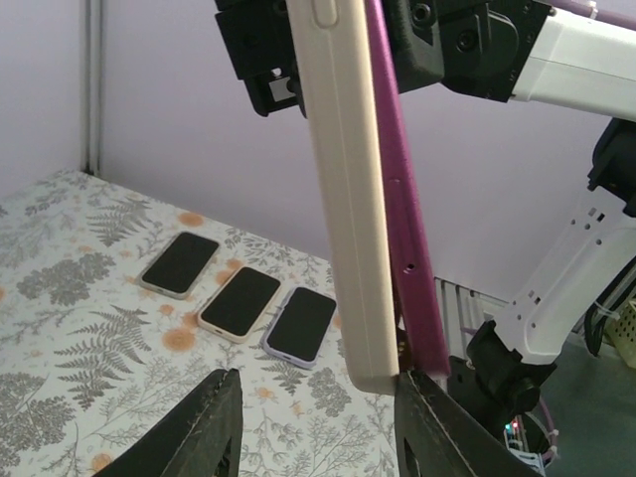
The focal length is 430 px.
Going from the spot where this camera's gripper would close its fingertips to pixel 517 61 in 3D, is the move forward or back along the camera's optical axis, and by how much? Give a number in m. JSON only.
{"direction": "forward", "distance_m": 0.161}

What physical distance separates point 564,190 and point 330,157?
77.2cm

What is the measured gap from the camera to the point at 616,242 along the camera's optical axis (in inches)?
15.30

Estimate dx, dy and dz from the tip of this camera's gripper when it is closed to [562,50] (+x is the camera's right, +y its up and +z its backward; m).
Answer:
(0.150, 0.150, -0.169)

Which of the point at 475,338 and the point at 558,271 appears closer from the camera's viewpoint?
the point at 558,271

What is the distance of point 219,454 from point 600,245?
0.426m

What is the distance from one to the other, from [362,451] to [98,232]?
1.690ft

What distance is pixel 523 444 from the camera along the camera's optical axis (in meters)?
0.564

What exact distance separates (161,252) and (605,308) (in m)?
0.776

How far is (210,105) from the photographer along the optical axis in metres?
0.767

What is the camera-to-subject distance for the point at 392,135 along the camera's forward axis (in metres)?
0.077

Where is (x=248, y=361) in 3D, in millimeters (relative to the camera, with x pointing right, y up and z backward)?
(-90, -159, -557)

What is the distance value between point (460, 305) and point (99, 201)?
0.677 meters

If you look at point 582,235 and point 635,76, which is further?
point 582,235

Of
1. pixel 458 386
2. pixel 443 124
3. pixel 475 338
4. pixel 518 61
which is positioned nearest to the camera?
pixel 518 61

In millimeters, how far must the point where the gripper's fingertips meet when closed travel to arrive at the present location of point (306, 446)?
435

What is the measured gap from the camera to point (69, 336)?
51.1 centimetres

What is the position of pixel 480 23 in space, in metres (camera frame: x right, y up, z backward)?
(0.065, 0.087, -0.173)

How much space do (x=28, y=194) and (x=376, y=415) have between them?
66.0cm

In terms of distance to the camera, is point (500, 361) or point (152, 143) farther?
point (152, 143)

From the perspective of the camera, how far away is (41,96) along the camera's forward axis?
690 mm

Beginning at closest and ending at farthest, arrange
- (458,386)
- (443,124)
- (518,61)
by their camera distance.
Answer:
(518,61) → (458,386) → (443,124)

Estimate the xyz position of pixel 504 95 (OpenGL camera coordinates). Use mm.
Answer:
(116, 89, -268)

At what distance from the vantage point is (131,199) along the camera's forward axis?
786mm

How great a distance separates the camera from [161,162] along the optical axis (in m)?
0.837

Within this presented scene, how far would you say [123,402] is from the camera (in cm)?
46.2

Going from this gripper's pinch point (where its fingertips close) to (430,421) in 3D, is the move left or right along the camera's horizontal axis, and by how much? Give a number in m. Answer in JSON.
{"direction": "right", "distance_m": 0.018}
